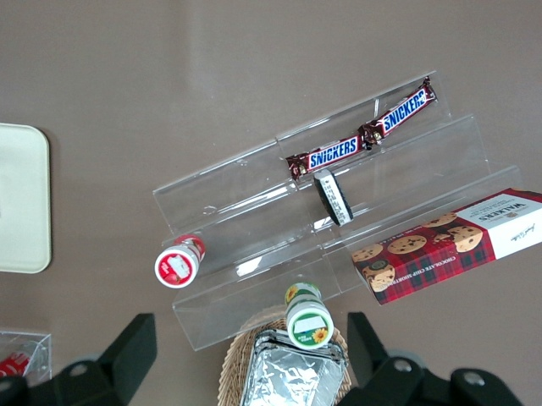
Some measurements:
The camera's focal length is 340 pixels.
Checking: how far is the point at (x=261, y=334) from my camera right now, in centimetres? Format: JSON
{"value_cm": 53.8}
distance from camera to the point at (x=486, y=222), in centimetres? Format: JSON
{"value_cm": 37.3}
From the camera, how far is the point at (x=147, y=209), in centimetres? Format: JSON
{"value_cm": 57.7}
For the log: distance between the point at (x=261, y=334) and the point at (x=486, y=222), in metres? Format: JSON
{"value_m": 0.359}
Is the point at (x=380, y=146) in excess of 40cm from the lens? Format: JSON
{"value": true}
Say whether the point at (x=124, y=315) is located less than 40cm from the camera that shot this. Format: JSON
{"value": false}
